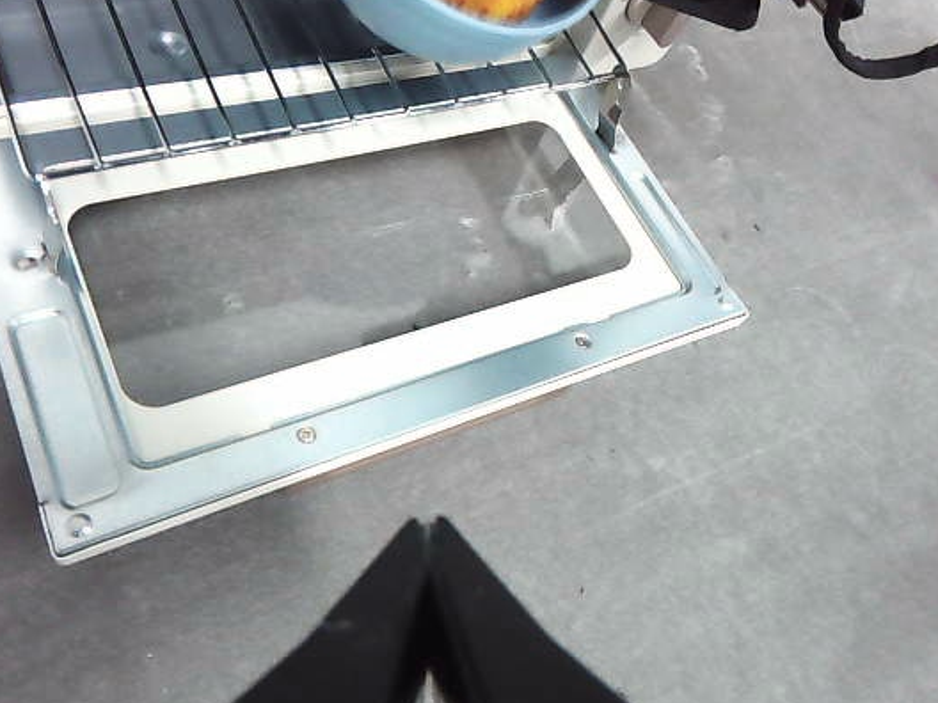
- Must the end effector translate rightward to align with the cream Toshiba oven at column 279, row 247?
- No.
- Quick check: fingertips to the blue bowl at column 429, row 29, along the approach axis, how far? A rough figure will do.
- Approximately 0.20 m.
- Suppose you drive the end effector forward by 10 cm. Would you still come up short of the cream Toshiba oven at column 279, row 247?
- Yes.
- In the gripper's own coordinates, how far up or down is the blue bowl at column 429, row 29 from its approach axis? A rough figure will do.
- Up 0.08 m.
